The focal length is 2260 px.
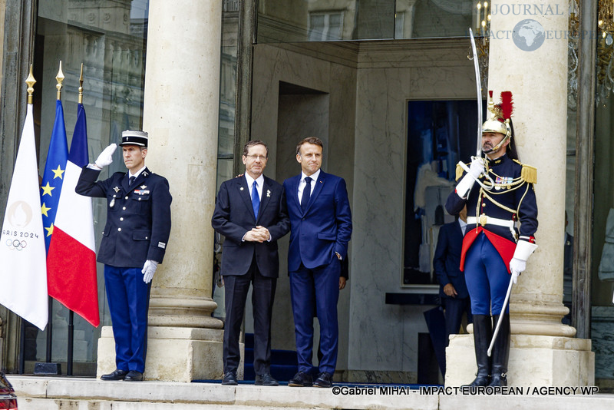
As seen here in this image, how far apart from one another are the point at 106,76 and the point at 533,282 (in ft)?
26.5

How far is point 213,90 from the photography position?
20.2m

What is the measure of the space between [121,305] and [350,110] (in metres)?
11.8

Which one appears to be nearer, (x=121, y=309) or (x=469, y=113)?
(x=121, y=309)

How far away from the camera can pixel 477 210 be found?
1720 cm

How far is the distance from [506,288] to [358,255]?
13.0 m

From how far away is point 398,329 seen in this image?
96.3 ft

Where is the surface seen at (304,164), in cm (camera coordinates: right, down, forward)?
(-2, -33, 1827)

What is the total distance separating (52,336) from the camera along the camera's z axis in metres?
23.9

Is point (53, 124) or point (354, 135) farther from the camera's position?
point (354, 135)

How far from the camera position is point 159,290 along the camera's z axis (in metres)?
19.7

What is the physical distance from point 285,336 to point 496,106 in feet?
35.8

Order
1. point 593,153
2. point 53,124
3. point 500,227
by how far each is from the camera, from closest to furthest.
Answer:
point 500,227 < point 593,153 < point 53,124

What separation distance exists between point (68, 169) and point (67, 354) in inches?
73.2

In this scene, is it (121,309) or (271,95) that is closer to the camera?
(121,309)

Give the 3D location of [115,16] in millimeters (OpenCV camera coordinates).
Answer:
(-2088, -2054, 24625)

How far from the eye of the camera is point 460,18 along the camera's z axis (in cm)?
2381

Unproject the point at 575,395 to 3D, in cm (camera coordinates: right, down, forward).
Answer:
(202, 143, 1697)

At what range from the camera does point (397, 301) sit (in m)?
29.1

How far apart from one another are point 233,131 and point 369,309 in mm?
6604

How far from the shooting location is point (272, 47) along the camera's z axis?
87.9 feet

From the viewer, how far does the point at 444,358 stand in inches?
1040

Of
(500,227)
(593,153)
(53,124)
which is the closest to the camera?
(500,227)
